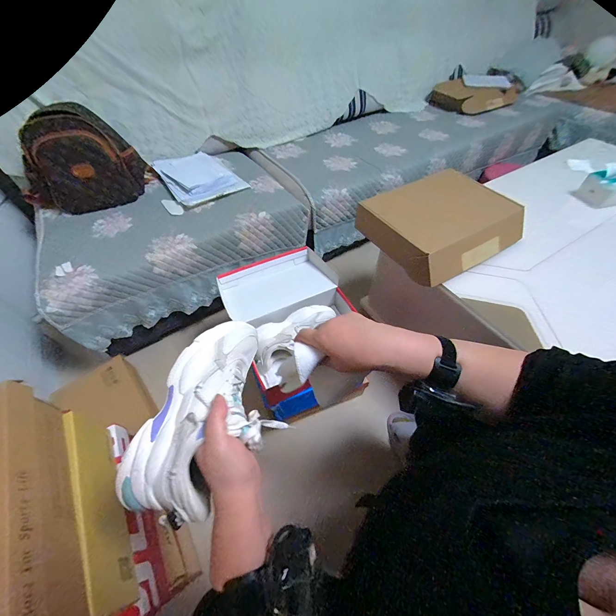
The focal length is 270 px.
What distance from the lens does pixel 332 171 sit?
3.763ft

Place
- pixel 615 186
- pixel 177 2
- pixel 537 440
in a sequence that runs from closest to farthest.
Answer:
1. pixel 537 440
2. pixel 615 186
3. pixel 177 2

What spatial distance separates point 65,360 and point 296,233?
1.030 meters

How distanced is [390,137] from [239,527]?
156.5 centimetres

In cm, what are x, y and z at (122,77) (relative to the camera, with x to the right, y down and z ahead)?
(-66.4, -82.3, 96.7)

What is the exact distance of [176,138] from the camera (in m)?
1.104

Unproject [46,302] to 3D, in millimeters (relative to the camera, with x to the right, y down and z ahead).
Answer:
(-706, -14, 728)

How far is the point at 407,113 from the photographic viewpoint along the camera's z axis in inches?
61.11

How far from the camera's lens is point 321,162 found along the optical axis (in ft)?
3.856

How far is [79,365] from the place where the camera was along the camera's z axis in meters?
1.084

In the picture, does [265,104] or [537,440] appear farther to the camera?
[265,104]

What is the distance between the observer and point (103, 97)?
0.952 meters

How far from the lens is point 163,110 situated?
1059 millimetres

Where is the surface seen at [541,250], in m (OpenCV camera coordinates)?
(0.856, -0.211, 0.989)

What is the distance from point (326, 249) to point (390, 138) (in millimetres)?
658

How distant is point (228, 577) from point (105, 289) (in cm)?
80.3

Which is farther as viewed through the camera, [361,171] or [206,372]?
[361,171]

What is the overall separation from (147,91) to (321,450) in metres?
1.426

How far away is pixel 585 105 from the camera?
1.421 metres

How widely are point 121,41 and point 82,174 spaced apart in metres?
0.499

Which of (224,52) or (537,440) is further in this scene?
(224,52)

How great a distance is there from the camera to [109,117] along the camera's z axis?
980 millimetres

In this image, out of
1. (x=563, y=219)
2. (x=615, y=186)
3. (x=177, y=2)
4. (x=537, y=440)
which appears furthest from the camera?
(x=177, y=2)
